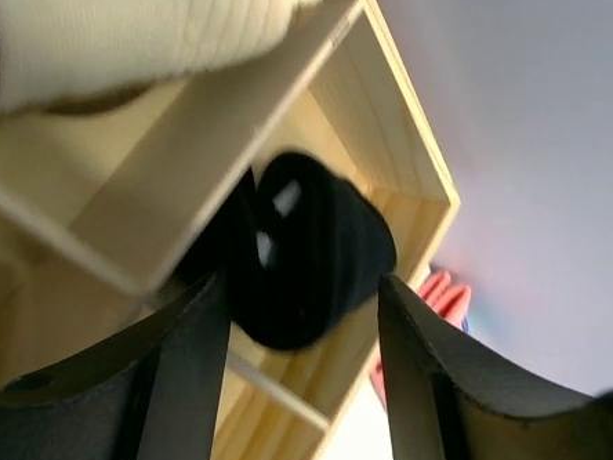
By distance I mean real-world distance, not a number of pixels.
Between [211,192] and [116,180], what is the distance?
1.58 inches

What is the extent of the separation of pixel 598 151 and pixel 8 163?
0.605ft

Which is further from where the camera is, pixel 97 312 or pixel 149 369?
pixel 97 312

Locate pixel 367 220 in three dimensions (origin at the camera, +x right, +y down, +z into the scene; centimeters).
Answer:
(2.2, -0.3, 19.0)

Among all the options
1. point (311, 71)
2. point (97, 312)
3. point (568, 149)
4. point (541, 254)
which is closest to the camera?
point (97, 312)

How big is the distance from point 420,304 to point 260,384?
0.249ft

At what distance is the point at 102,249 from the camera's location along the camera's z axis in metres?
0.15

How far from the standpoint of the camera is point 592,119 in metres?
0.17

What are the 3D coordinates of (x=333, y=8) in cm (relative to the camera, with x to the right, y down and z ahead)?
(0.8, -6.7, 16.2)

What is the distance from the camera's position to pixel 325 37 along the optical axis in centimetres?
15.6

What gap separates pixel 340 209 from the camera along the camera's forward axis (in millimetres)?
169

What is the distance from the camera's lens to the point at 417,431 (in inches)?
3.41

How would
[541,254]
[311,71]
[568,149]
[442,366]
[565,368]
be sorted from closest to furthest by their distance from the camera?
[442,366] < [311,71] < [568,149] < [541,254] < [565,368]

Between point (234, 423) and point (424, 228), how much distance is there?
116 mm

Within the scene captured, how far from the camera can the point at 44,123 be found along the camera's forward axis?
148mm

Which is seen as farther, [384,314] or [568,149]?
[568,149]

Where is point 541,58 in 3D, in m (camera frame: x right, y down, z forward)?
(0.074, -0.054, 0.165)

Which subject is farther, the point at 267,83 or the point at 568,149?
the point at 568,149

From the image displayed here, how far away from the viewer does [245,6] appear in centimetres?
13.0

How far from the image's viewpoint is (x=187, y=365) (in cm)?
10.4

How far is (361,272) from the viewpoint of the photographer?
180mm

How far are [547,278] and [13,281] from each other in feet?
0.80

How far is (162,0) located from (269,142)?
0.335 ft
